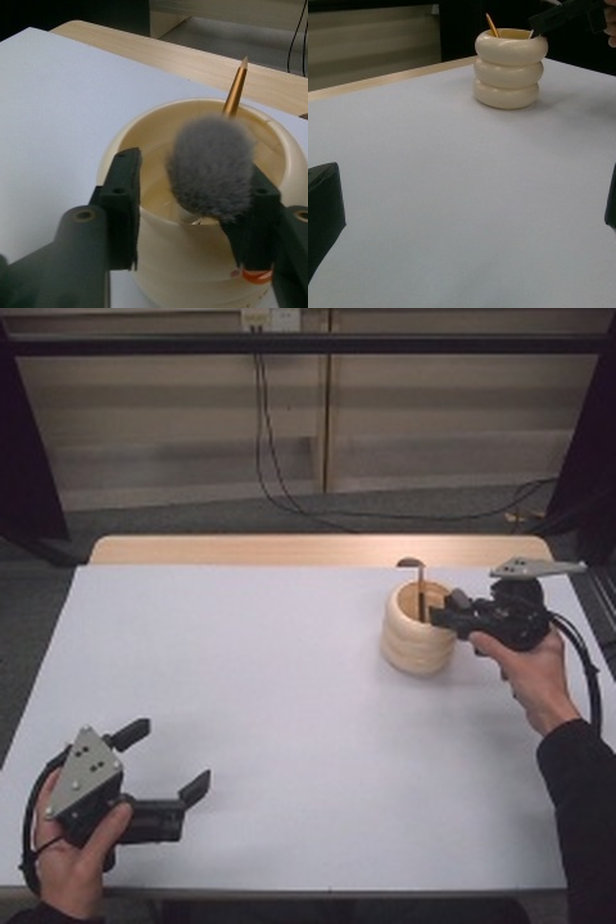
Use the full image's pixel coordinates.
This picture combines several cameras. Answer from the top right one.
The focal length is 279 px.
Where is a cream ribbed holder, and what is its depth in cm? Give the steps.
Pixel: (510, 71)
Opposite edges: (474, 66), (543, 70)
Size in the image = √((543 − 474)² + (70 − 66)²) = 69 px
Physical size ≈ 9.9 cm
Distance = focal length × physical size ÷ size in the image = 279 × 9.9 ÷ 69 = 40.0 cm
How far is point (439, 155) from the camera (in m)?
0.312
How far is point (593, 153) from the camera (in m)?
0.321
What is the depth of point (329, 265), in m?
0.196
